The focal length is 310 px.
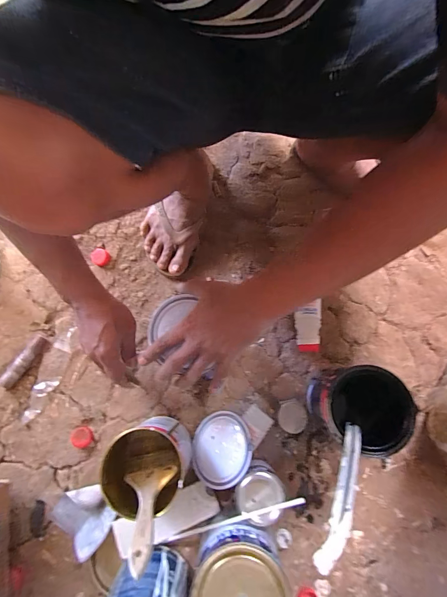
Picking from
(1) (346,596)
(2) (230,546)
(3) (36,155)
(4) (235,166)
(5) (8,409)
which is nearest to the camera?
(3) (36,155)

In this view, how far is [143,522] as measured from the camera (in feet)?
1.21

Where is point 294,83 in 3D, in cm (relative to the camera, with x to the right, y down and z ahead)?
(8.5, -25.7, 37.1)

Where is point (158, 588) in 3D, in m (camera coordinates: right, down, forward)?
(-0.080, 0.353, 0.379)

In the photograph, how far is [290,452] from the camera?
49.5cm

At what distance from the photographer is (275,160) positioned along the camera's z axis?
2.047 ft

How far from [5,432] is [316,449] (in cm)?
50.7

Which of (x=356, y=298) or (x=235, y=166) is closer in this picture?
(x=356, y=298)

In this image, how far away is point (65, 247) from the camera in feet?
1.27

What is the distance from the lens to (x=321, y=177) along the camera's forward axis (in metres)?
0.57

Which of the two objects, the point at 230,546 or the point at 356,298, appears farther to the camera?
the point at 356,298

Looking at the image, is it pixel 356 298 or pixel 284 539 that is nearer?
pixel 284 539

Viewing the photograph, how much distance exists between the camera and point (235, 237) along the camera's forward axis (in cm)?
58.6

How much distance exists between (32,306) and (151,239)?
0.25 m

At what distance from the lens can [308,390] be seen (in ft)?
1.66

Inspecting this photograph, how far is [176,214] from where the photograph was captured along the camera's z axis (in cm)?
54.0

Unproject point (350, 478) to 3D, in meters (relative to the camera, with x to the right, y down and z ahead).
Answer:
(0.138, 0.195, 0.336)

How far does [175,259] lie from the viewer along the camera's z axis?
55.7cm

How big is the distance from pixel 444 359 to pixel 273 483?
35.3 cm

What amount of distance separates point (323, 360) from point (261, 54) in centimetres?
44.7

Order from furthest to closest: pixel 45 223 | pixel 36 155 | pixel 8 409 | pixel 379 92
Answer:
pixel 8 409, pixel 379 92, pixel 45 223, pixel 36 155

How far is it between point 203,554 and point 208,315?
289 millimetres
